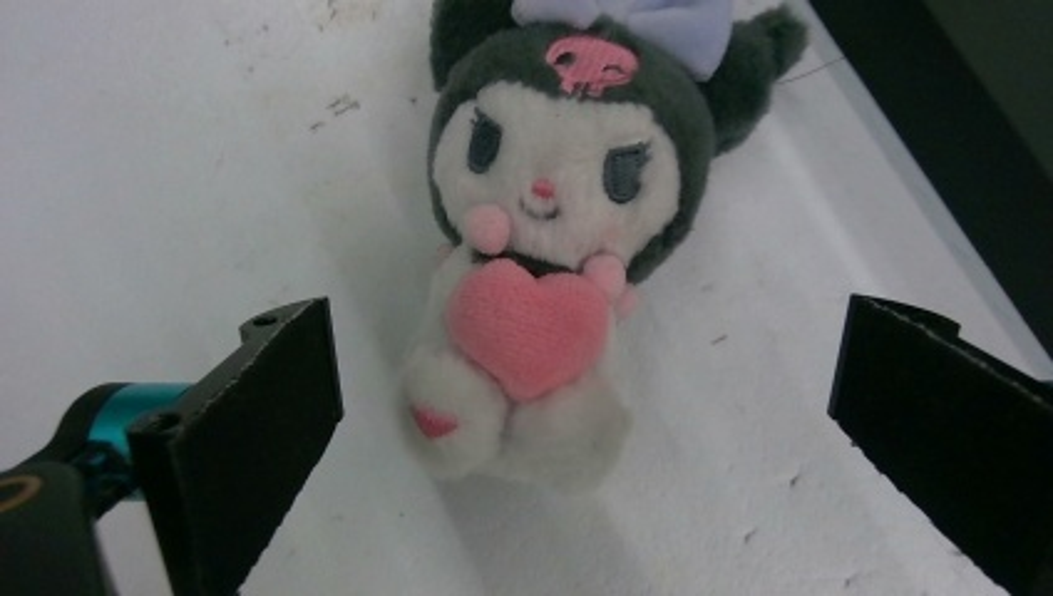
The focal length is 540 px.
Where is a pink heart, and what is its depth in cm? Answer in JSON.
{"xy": [525, 321], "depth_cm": 9.6}
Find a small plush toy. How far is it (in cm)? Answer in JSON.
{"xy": [602, 93], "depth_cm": 10.3}
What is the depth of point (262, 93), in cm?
16.0
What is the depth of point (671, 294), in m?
0.152
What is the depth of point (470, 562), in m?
0.141
